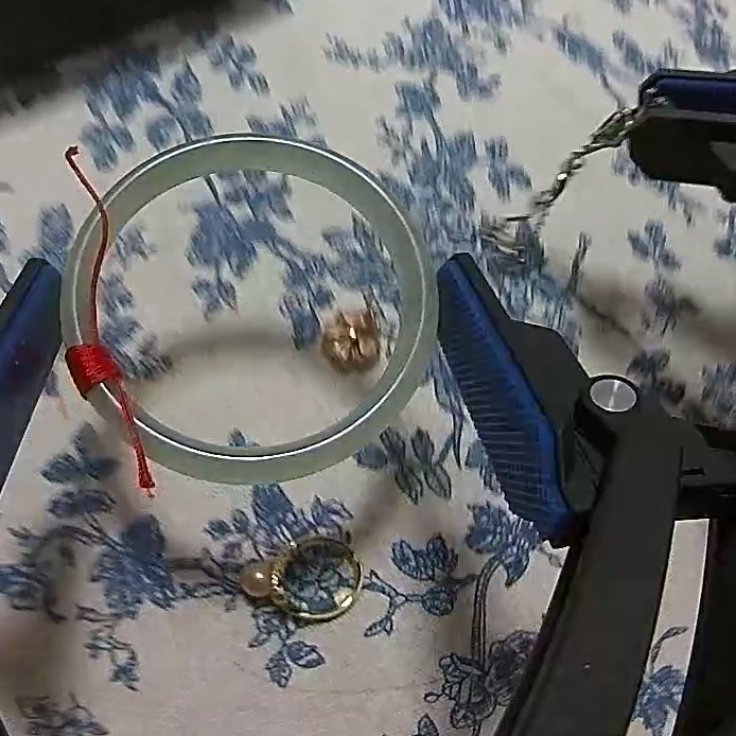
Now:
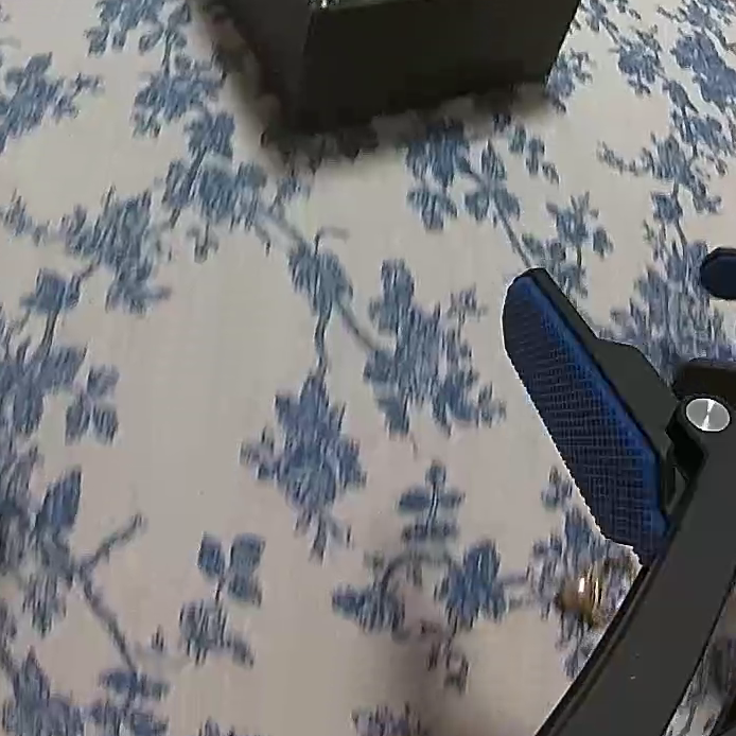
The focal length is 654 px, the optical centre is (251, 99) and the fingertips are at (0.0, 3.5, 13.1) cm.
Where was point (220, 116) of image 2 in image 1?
out of view
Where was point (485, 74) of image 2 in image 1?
out of view
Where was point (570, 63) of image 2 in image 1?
out of view
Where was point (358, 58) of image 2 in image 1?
[8, 1]
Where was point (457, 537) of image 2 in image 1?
[112, 511]
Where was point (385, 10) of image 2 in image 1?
out of view
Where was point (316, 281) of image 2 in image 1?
out of view
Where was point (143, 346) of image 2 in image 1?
out of view
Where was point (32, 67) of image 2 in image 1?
out of view
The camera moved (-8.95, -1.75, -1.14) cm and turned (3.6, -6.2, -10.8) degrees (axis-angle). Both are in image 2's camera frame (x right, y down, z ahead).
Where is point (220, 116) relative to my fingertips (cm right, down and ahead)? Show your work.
Same point in image 1: out of view, so can't triangulate
Estimated depth ≈ 24.5 cm
Right of the camera = (x − centre x) × depth / focal length = (220 − 251) × 24.5 / 654 = -1.2 cm
Down from the camera = (y − centre y) × depth / focal length = (116 − 99) × 24.5 / 654 = 0.6 cm
Offset = (right, down, depth) − fingertips = (-1.2, 0.6, 24.5) − (0.0, 3.5, 13.1) = (-1.2, -2.9, 11.4) cm
Is that point where the fingertips would close? no
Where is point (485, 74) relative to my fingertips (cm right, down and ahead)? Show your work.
Same point in image 1: out of view, so can't triangulate
Estimated depth ≈ 25.4 cm
Right of the camera ≈ 9.5 cm
Down from the camera ≈ -1.0 cm
Offset = (right, down, depth) − fingertips = (9.5, -1.0, 25.4) − (0.0, 3.5, 13.1) = (9.5, -4.5, 12.3) cm
Is that point where the fingertips would close? no
